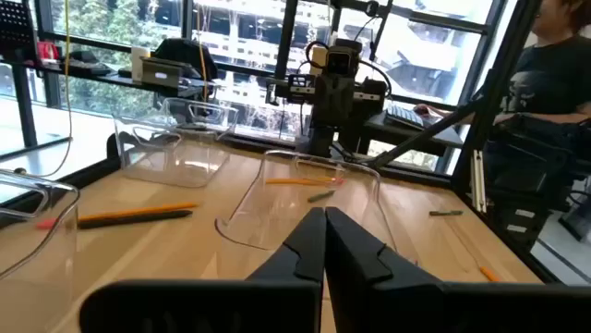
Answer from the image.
The camera sees the orange pencil located at [489, 274] at a depth of 42cm.
Relative to where the jaws point in the wrist view, the orange pencil located at [489, 274] is 23cm down.
To be in line with the orange pencil located at [489, 274], the fingertips should slide 26cm to the right.
